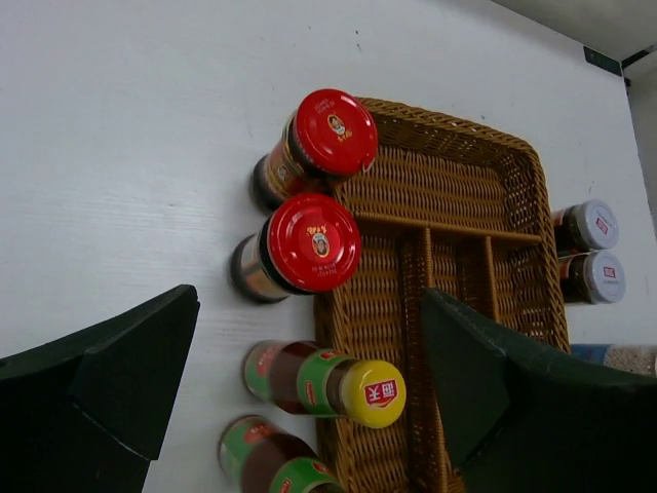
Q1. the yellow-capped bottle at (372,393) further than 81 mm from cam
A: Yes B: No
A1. A

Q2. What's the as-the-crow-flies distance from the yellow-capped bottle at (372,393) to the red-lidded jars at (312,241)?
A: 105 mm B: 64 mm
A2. A

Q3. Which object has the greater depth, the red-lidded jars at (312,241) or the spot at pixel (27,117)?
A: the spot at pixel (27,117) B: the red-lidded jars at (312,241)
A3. A

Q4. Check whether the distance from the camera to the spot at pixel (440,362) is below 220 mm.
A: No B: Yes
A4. B

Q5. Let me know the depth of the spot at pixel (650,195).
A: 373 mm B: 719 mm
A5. B

